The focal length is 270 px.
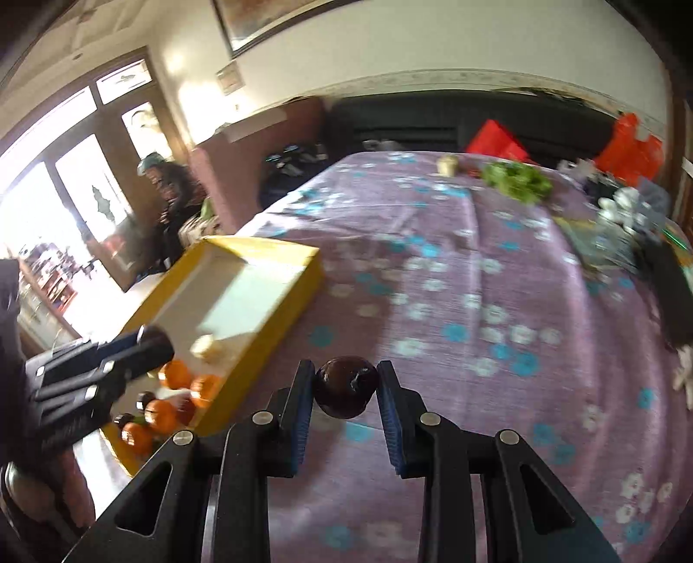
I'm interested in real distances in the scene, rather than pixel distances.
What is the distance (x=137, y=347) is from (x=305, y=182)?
1254mm

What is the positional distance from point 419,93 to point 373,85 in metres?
0.368

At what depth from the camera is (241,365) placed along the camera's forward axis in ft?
0.708

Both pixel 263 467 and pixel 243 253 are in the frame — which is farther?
pixel 243 253

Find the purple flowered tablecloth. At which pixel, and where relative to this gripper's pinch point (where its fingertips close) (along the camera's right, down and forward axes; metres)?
(477, 303), offset (0.129, -0.032, 0.106)

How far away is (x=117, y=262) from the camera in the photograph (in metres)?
2.137

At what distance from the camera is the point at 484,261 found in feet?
0.876

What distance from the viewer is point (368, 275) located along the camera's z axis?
0.990ft

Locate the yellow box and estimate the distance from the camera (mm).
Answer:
[260,338], 232 mm

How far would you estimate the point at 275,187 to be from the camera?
4.130 ft

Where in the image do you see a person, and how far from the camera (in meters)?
[173, 195], 1.759 meters

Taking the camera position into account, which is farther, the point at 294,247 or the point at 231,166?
the point at 231,166

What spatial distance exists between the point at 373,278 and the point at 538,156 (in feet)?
4.039

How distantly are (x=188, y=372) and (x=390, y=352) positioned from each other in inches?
8.35

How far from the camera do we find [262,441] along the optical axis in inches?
2.67

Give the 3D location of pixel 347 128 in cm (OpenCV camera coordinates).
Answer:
(2.9, -100.3, 133.3)

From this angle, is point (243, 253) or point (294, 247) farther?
point (243, 253)

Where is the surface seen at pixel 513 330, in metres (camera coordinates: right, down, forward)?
(0.156, 0.028, 0.205)

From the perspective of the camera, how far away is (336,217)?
1.354 feet

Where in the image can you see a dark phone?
(669, 295)

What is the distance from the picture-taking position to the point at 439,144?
1.121 meters

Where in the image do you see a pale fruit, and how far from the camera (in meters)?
(206, 347), 0.255 meters
